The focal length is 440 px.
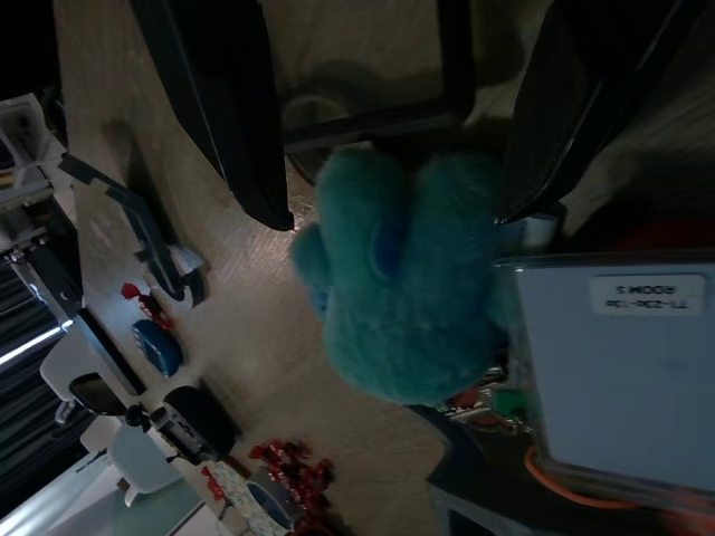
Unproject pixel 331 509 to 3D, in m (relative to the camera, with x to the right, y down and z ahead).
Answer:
(-0.028, 0.221, 0.408)

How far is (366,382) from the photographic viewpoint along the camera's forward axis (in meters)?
0.150

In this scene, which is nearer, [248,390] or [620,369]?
[620,369]

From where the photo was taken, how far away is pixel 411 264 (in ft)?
0.418

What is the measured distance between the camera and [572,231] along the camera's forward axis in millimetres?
125

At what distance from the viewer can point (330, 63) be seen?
0.149 metres

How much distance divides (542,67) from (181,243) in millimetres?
288

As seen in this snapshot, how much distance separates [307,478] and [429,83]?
1.167 ft

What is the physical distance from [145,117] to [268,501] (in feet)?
1.357

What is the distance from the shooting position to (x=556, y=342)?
0.380 ft

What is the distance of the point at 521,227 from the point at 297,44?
10.0cm

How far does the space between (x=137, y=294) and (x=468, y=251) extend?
15.95 inches

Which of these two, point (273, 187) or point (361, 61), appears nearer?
point (273, 187)

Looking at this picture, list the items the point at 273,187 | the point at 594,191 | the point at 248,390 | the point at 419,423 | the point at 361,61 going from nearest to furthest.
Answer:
1. the point at 273,187
2. the point at 594,191
3. the point at 361,61
4. the point at 419,423
5. the point at 248,390

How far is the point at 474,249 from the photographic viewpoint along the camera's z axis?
4.89 inches

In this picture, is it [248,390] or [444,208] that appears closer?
[444,208]

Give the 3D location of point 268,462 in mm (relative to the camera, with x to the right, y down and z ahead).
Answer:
(-89, 181, 419)

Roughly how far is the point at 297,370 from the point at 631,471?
0.702 feet

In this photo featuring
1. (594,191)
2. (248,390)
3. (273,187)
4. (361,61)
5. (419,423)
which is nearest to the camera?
(273,187)

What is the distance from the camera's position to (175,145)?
9.88 inches

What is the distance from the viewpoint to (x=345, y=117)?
15.0cm

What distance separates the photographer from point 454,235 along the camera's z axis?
12.3 cm

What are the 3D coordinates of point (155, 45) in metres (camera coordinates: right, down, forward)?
(-0.029, -0.032, 0.061)
